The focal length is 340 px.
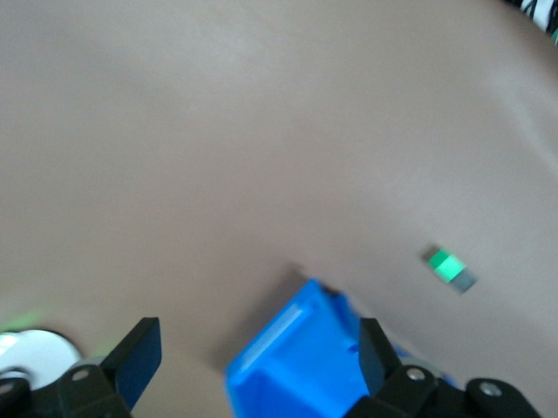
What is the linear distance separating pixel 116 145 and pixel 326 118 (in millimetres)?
362

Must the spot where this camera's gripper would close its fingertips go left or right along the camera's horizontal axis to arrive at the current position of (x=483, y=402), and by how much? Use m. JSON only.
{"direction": "right", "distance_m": 0.065}

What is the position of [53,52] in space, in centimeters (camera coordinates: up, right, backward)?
(26.4, -37.6, -55.2)

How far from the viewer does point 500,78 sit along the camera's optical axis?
0.51 m

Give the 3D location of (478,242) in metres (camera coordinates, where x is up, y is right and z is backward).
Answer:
(-0.051, 0.337, -0.575)

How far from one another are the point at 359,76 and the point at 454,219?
28.7 cm

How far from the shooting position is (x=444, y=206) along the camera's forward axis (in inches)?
22.25

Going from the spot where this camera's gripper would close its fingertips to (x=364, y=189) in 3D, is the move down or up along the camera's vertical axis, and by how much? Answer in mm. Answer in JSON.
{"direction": "up", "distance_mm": 102}

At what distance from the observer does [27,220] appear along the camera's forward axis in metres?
0.63

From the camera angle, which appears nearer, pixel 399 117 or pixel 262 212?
pixel 399 117

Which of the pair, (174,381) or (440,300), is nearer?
(440,300)

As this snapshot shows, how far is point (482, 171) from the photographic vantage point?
1.791 ft

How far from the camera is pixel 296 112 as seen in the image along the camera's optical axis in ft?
1.79

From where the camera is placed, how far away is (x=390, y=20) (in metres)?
0.50

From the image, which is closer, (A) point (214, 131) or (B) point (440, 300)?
(A) point (214, 131)

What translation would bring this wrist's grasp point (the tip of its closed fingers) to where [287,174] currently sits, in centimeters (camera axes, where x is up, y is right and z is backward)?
(12.7, 2.0, -40.8)

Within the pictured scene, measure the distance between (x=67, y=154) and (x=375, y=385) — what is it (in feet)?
2.12

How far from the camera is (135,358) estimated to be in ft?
0.41

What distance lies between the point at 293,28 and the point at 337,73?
96 mm

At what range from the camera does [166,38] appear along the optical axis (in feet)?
1.75

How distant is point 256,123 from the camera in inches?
21.85

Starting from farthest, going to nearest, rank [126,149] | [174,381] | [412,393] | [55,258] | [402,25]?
[174,381]
[55,258]
[126,149]
[402,25]
[412,393]

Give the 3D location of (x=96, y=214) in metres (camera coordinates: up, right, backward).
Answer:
(-0.003, -0.340, -0.616)

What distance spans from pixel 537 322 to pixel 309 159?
1.655ft

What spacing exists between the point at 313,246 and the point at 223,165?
0.691ft

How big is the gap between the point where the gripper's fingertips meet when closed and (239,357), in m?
0.49

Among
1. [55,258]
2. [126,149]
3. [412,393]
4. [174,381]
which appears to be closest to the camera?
[412,393]
